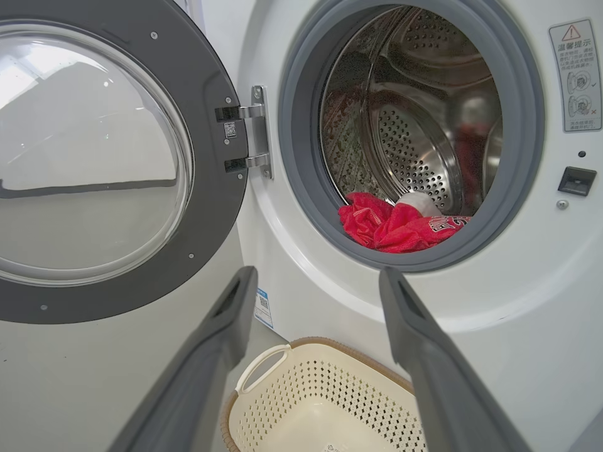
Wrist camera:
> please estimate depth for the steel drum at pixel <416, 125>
66.0 cm
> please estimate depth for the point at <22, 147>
31.8 cm
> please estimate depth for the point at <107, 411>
56.4 cm
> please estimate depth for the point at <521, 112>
24.4 cm
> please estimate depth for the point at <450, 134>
62.0 cm
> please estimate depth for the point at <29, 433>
53.2 cm
